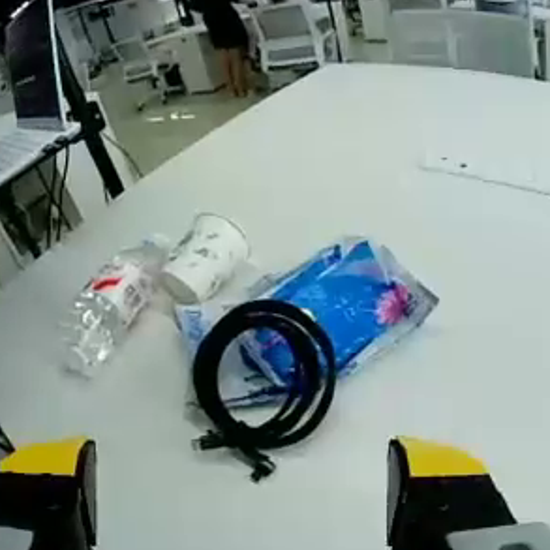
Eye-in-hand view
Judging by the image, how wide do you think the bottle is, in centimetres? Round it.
6
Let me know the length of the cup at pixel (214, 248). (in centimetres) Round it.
9
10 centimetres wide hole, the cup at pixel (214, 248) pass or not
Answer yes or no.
Yes.
